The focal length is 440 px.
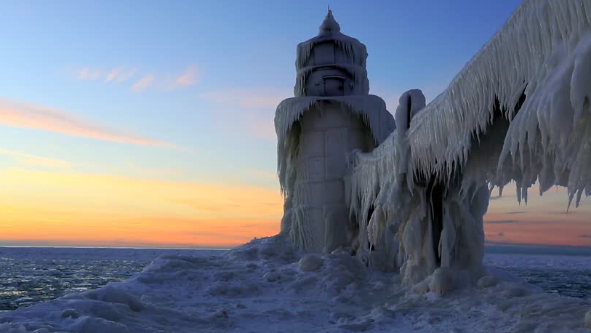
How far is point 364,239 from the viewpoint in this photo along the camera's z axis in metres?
11.4

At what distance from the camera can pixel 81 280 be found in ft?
62.6

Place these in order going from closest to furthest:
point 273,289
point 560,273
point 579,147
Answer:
point 579,147 → point 273,289 → point 560,273

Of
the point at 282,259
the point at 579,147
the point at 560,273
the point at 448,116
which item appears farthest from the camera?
the point at 560,273

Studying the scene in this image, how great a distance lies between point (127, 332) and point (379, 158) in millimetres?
6205

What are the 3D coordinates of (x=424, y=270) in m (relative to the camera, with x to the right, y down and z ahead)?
(2.37, 1.91, 8.07)

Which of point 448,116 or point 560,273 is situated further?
point 560,273

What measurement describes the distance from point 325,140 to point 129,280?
22.3 feet

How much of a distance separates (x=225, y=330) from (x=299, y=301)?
8.11 ft

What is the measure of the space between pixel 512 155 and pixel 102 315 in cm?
486

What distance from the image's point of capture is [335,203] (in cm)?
1299

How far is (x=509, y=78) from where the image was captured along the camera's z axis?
14.2 ft

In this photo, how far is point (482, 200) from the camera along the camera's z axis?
812 centimetres

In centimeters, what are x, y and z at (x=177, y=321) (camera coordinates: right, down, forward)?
(-166, 217, 623)

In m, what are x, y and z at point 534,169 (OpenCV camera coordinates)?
(2.35, 0.03, 4.32)

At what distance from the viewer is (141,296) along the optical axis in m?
7.83

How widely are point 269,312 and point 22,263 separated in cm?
3493

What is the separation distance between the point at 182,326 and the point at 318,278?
13.8ft

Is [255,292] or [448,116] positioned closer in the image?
[448,116]

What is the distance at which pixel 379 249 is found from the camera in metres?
11.0

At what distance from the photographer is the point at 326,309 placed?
7858mm

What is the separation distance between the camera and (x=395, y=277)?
9.96m
